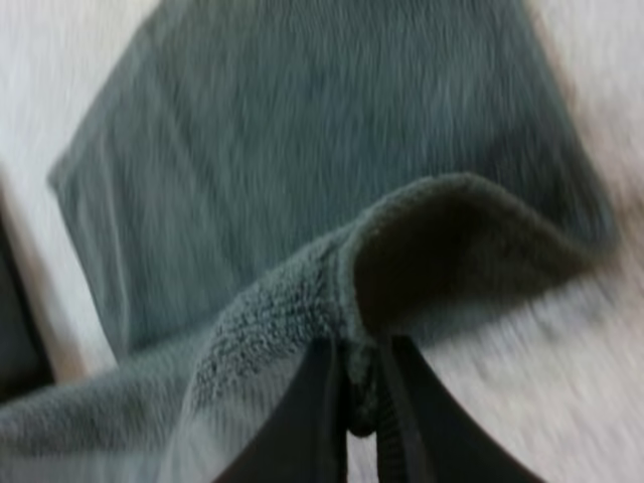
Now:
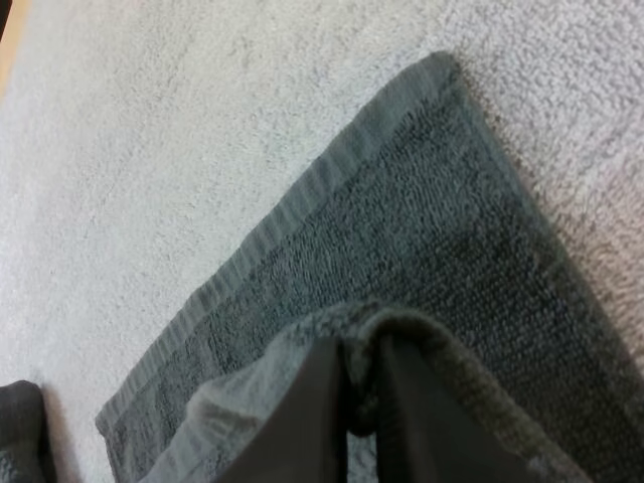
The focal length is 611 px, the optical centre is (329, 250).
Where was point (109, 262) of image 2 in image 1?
[56, 24]
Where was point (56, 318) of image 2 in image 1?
[5, 95]
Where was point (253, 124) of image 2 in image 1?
out of view
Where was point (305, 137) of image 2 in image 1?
out of view
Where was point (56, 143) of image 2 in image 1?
out of view
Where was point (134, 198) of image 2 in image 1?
out of view
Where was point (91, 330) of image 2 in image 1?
[42, 100]
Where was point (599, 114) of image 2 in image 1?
out of view
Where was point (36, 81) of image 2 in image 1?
out of view
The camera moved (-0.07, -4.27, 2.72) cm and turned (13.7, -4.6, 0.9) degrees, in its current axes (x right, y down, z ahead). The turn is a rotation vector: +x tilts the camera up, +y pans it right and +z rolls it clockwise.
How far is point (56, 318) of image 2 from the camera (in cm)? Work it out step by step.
Match in image 1: (5, 95)
Lens distortion: small
With the camera's turn undone = (5, 95) rotated by (-13.7, 4.6, -0.9) degrees = (73, 252)
Disparity in y = 252 - 318 = -66 px
Pixels from centre = 252 - 250 = 2 px
Depth = (focal length * move down - pixels from centre * move ahead) / disparity = (611 * (-4.27) - 2 * 2.72) / (-66) = (-2608.97 - 5.44) / (-66) = -2614.41 / (-66) = 39.6 cm
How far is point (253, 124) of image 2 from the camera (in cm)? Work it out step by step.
Match in image 1: out of view, so can't triangulate
Estimated depth ~ 23.3 cm
